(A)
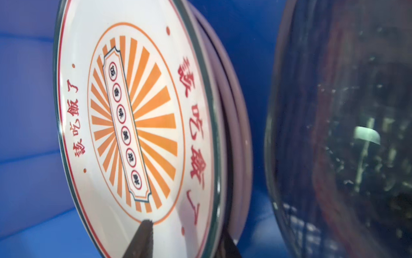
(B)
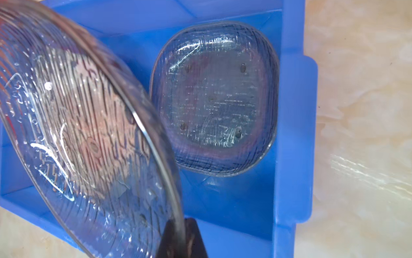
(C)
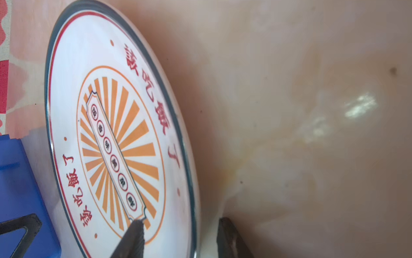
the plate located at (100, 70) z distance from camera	13.4 cm
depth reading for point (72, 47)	14.0 cm
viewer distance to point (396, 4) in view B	19.2 cm
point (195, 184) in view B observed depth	26.8 cm
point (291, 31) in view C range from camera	6.9 cm
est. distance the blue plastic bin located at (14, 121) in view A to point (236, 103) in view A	18.7 cm
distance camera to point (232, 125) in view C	8.9 cm
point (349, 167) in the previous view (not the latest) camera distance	21.4 cm
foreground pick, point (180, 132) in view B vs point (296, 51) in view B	point (296, 51) in view B
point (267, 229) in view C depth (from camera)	9.0 cm
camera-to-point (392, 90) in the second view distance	19.8 cm
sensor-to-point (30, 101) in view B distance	14.0 cm
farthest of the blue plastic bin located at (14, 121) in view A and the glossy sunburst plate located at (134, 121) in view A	the blue plastic bin
